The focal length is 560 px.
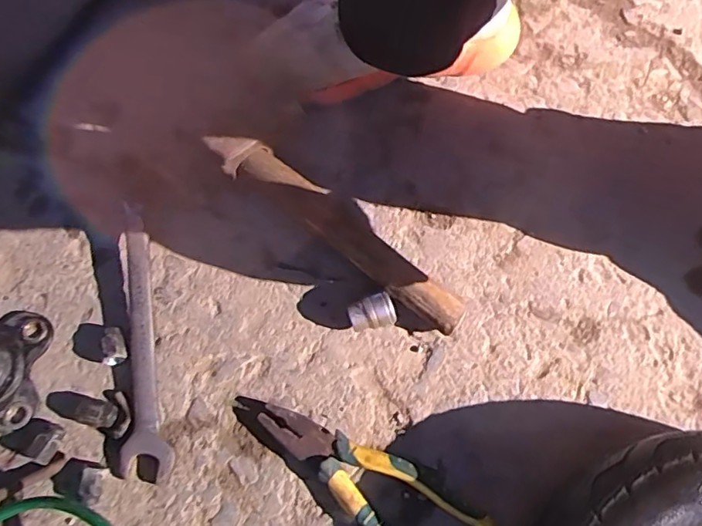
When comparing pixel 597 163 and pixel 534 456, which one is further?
pixel 597 163

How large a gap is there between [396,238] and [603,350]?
205mm

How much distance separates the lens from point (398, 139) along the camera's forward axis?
1.840 feet

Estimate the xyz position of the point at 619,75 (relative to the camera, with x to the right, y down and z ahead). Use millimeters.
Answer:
(287, -200, 601)

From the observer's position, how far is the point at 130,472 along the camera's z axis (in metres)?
0.43

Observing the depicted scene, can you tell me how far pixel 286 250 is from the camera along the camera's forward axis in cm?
51.1

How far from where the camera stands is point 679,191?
0.55m

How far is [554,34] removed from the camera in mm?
618

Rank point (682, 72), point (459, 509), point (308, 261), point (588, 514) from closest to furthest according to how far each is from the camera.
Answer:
point (588, 514) → point (459, 509) → point (308, 261) → point (682, 72)

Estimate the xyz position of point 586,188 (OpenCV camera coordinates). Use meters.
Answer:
(0.230, -0.073, 0.550)

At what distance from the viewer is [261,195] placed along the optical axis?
53.7 centimetres

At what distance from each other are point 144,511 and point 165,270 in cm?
19.9

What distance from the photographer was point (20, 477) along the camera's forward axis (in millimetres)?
423

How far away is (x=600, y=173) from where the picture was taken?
1.821 feet

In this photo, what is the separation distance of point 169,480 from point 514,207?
38.9 centimetres

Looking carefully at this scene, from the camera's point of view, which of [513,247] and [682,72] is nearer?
[513,247]

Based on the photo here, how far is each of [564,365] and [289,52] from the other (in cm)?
39.0

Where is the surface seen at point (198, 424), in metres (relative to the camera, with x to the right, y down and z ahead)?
(-0.125, 0.132, 0.453)

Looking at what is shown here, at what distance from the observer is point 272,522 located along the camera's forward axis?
42.7cm

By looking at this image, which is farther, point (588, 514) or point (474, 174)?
point (474, 174)

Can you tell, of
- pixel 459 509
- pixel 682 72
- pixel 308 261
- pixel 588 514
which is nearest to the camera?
pixel 588 514

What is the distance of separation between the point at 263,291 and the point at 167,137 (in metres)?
0.18

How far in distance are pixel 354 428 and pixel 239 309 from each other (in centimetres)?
14.2
